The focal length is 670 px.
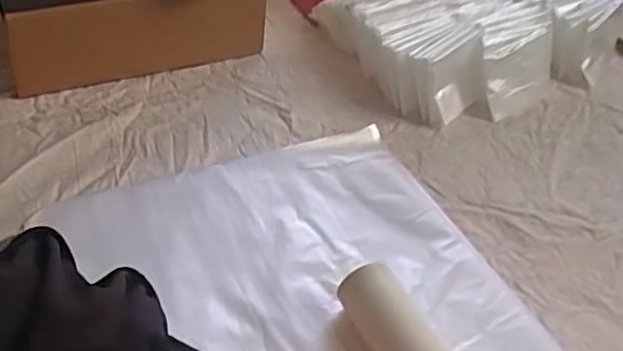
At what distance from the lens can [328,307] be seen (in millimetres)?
466

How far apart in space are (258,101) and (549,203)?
0.26 metres

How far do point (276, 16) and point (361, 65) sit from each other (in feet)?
0.44

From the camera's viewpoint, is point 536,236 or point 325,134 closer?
point 536,236

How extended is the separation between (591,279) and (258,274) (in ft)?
0.78

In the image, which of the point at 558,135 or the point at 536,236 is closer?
the point at 536,236

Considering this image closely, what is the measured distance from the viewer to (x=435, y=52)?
0.62 metres

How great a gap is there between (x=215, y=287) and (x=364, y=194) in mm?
153

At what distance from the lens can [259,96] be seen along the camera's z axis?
638 millimetres

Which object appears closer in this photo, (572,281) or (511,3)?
(572,281)

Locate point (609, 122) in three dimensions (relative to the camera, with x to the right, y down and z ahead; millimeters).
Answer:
(268, -51, 669)

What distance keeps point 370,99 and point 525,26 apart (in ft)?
0.53

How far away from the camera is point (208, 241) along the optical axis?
0.48m

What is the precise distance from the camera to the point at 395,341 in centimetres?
42.3

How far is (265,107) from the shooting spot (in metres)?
0.62

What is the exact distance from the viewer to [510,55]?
2.131 feet

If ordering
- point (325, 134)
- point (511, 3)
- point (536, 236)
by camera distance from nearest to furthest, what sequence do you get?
point (536, 236), point (325, 134), point (511, 3)

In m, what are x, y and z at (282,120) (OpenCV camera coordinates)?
(-0.027, -0.050, 0.609)

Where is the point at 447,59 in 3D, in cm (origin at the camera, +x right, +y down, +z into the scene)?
(11.9, -10.5, 62.4)

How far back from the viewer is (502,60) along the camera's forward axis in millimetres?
645

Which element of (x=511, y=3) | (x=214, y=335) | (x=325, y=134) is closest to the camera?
(x=214, y=335)

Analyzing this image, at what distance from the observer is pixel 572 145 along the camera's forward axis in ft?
2.10
